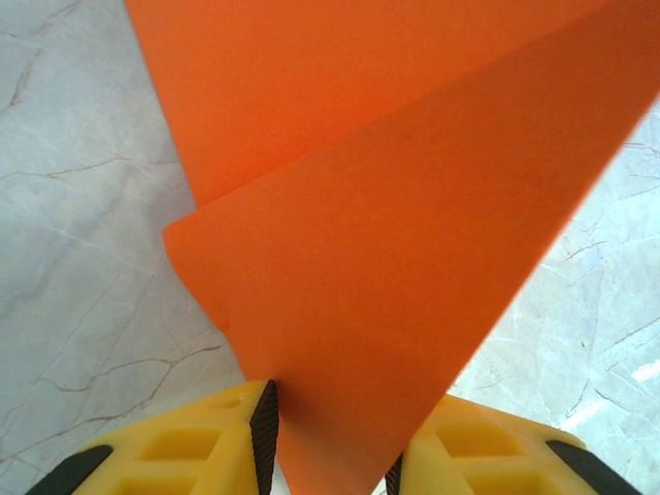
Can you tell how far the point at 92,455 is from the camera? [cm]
Approximately 6.1 cm.
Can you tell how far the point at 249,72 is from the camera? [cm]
Approximately 9.2 cm.
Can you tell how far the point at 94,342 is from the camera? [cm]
Approximately 9.2 cm.
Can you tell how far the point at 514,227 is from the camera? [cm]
Approximately 5.0 cm.
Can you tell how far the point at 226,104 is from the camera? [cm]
Approximately 9.4 cm.
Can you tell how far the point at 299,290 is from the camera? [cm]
Approximately 7.9 cm.
